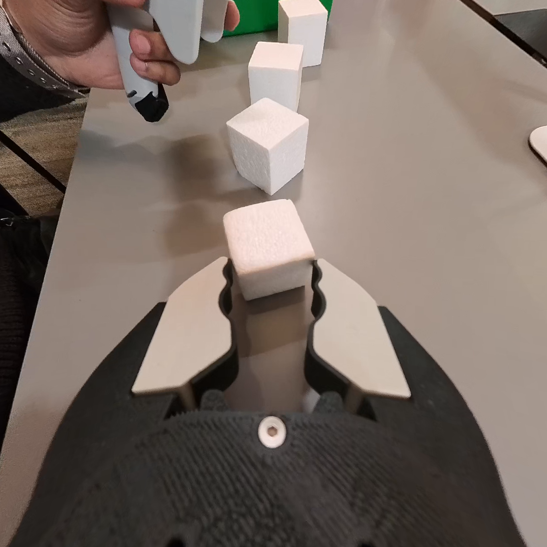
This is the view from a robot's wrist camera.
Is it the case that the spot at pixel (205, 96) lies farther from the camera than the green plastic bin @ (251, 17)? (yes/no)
No
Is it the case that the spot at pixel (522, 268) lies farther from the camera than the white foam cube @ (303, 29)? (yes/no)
No
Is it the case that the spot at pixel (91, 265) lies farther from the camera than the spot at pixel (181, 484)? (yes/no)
Yes
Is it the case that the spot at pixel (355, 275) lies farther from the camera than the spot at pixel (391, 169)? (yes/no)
No
